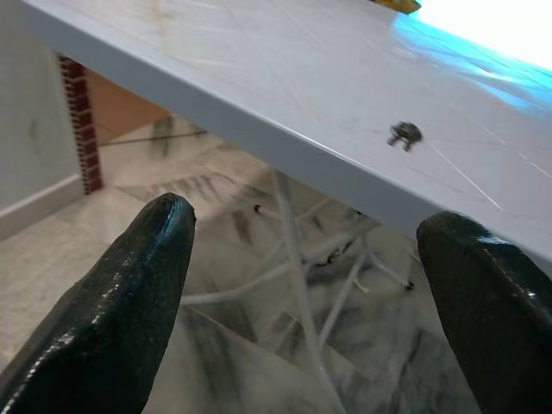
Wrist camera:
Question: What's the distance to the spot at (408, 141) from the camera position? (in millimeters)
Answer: Roughly 298 millimeters from the viewpoint.

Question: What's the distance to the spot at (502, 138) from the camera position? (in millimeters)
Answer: Roughly 356 millimeters from the viewpoint.

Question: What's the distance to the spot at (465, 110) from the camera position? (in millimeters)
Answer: Roughly 395 millimeters from the viewpoint.

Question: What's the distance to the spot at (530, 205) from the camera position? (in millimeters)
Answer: Roughly 264 millimeters from the viewpoint.

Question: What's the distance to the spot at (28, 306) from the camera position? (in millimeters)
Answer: Roughly 846 millimeters from the viewpoint.

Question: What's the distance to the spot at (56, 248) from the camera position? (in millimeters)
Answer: Roughly 967 millimeters from the viewpoint.

